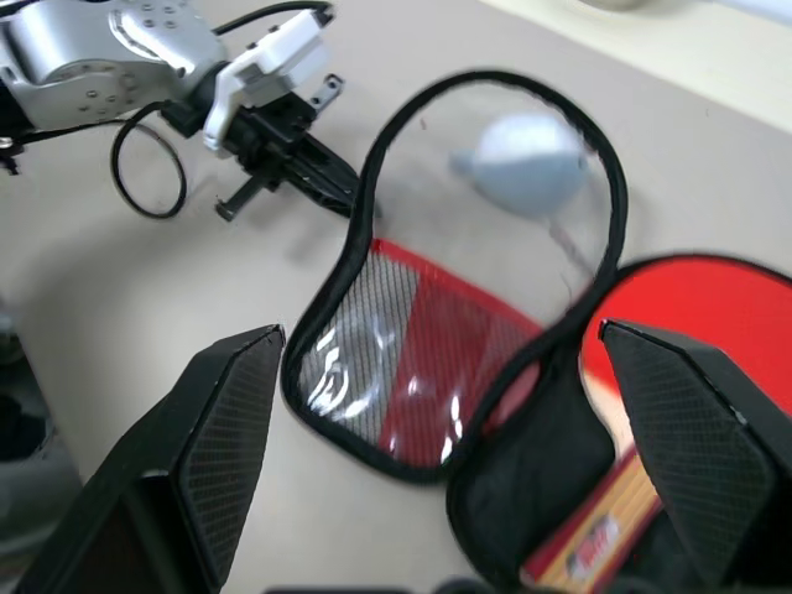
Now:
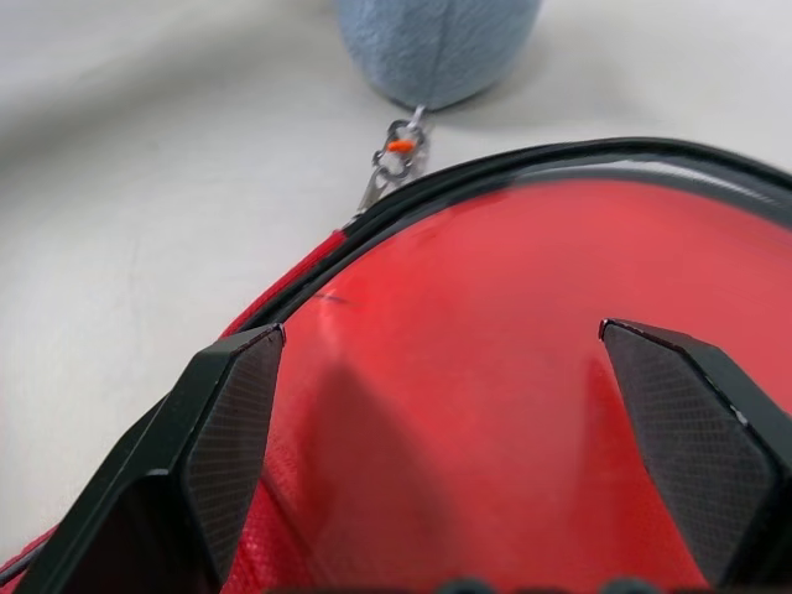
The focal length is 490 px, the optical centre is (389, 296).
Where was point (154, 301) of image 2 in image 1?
[198, 294]
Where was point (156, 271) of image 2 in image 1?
[196, 280]
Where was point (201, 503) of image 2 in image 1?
on the gripper
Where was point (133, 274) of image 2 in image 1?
[183, 281]
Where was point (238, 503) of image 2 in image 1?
on the gripper
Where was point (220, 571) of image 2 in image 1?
on the gripper
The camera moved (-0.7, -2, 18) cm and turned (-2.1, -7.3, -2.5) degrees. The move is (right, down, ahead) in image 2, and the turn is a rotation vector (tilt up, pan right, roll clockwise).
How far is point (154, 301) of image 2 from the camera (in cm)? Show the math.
In image 1: (198, 294)
Lens distortion: small
Without the rotation = (198, 294) rotated by (2.1, 7.3, 2.5) degrees = (267, 270)
Parallax in x = 267 - 154 = 113 px
Pixels from centre = 267 - 389 = -122 px
Depth = (focal length · move right - pixels from centre · move ahead) / parallax = (490 · (-0.7) - (-122) · 18) / 113 = (-343 - (-2196)) / 113 = 1853 / 113 = 16.4 cm
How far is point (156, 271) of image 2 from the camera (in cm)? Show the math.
In image 1: (196, 280)
Lens distortion: small
Without the rotation = (196, 280) rotated by (2.1, 7.3, 2.5) degrees = (266, 256)
Parallax in x = 266 - 156 = 110 px
Pixels from centre = 266 - 389 = -123 px
Depth = (focal length · move right - pixels from centre · move ahead) / parallax = (490 · (-0.7) - (-123) · 18) / 110 = (-343 - (-2214)) / 110 = 1871 / 110 = 17.0 cm
